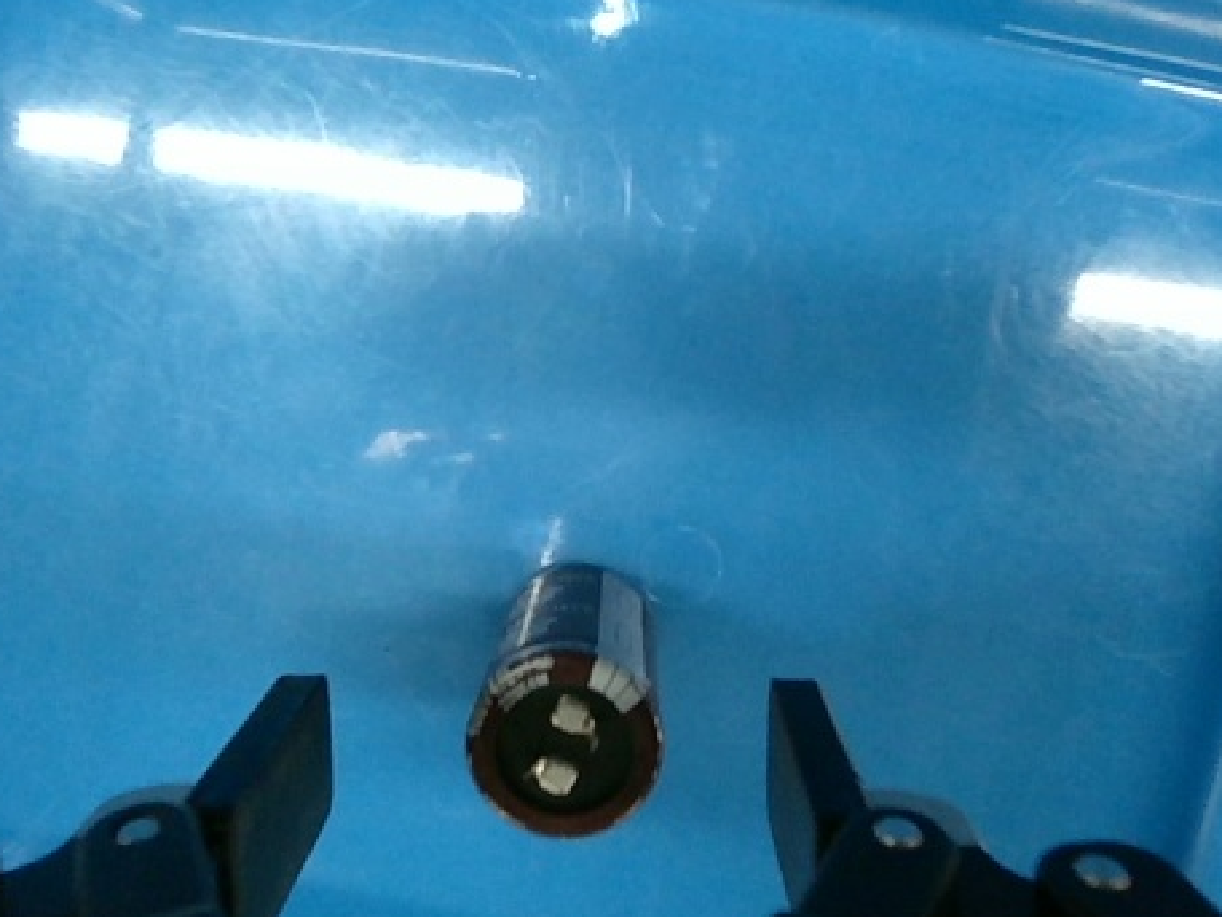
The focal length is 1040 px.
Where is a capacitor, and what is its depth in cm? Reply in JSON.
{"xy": [564, 733], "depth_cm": 15.8}
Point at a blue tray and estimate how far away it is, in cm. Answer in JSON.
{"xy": [349, 167], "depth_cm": 19.5}
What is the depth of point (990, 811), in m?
0.208
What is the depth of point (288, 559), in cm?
20.3
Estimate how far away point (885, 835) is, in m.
0.112
